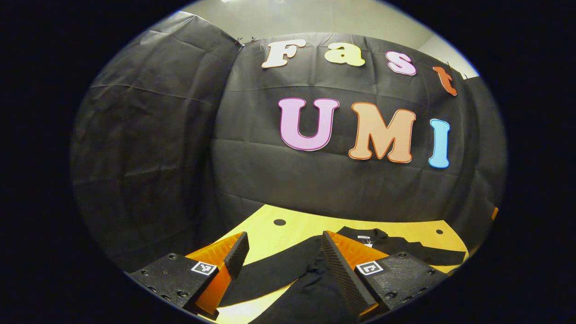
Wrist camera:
* **depth reading for the spot at pixel (280, 171) (mm):** 740
* **depth reading for the spot at pixel (228, 247) (mm):** 97
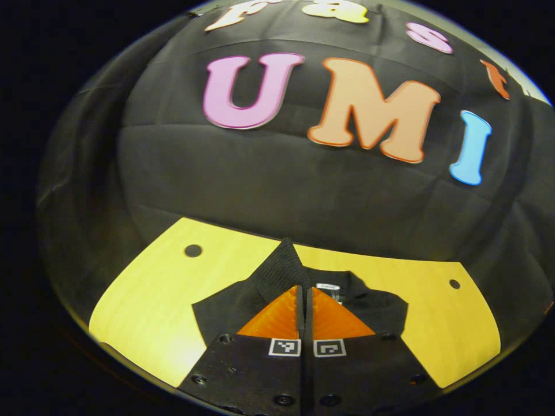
* **depth reading for the black button-up garment at (377, 312) (mm):** 280
* **depth reading for the spot at pixel (321, 293) (mm):** 118
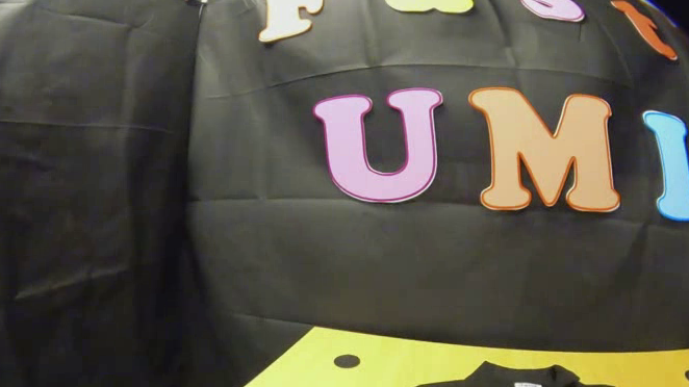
* **depth reading for the spot at pixel (372, 217) (mm):** 759
* **depth reading for the spot at pixel (308, 151) (mm):** 831
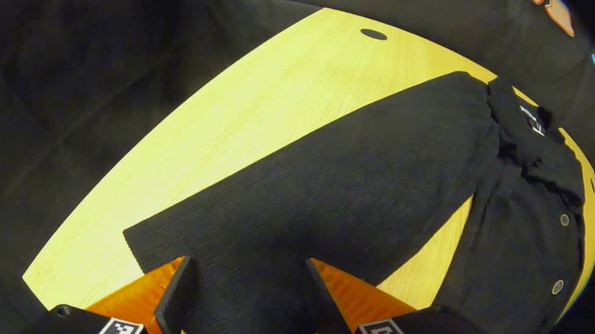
* **depth reading for the yellow wooden table at (235, 116) (mm):** 210
* **depth reading for the spot at pixel (279, 125) (mm):** 208
